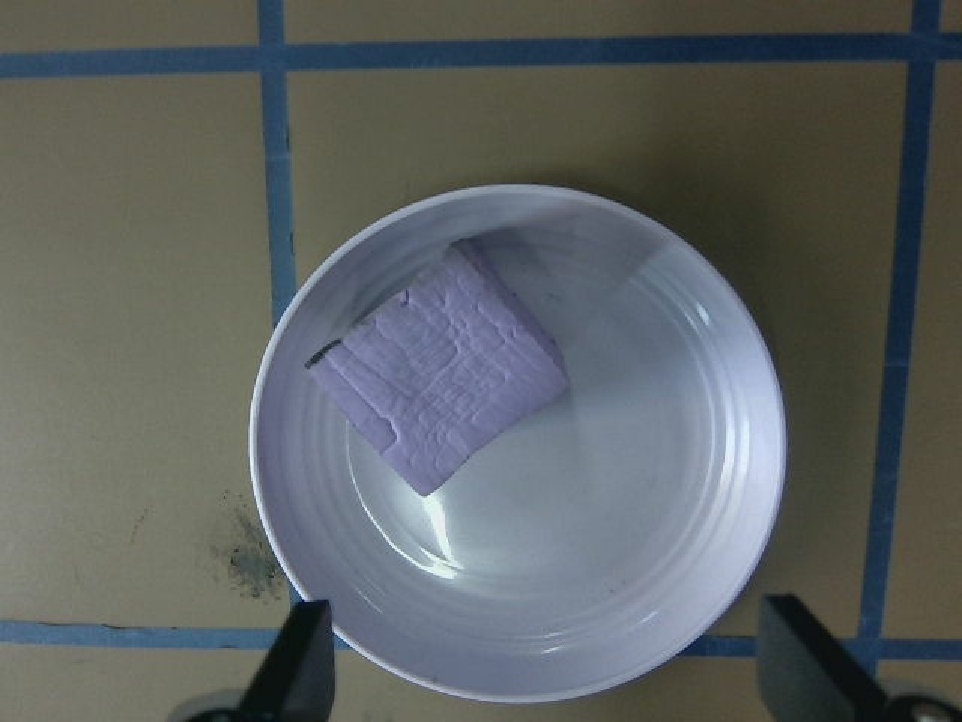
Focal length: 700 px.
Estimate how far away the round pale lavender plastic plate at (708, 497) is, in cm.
25.7
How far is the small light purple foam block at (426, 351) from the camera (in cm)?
22.4
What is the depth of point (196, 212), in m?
0.27
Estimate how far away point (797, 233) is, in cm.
26.3
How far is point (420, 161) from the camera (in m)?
0.27
